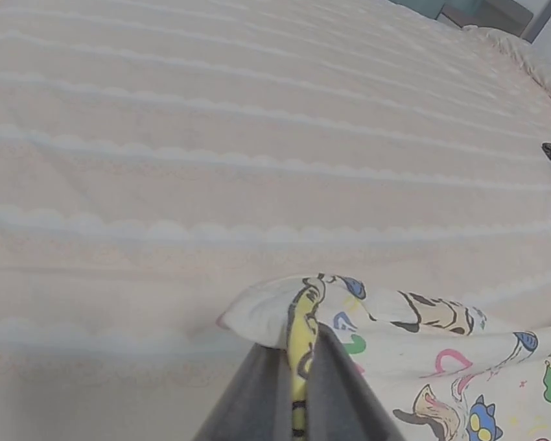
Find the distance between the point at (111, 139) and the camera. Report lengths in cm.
26.5cm
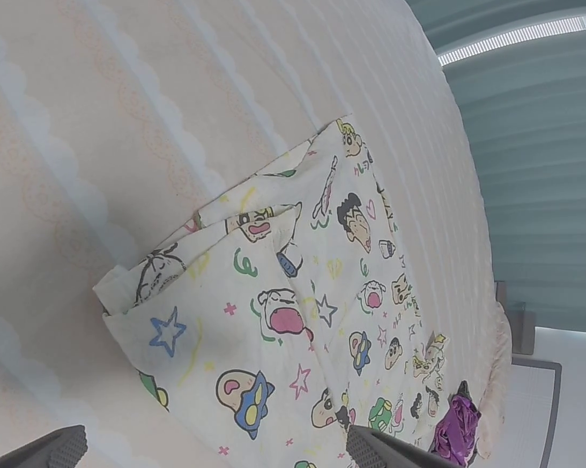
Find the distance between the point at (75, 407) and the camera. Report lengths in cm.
9.1cm
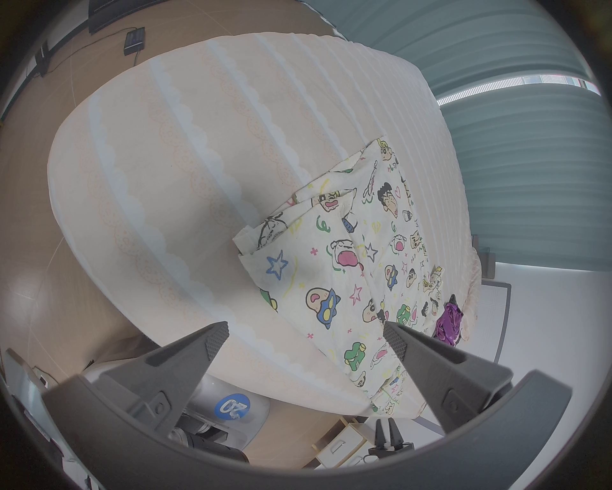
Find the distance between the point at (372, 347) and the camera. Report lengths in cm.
23.6cm
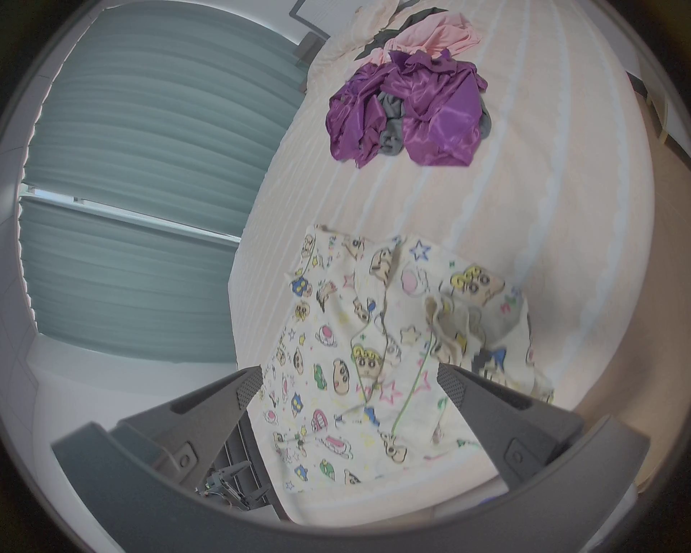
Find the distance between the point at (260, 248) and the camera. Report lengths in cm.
71.8cm
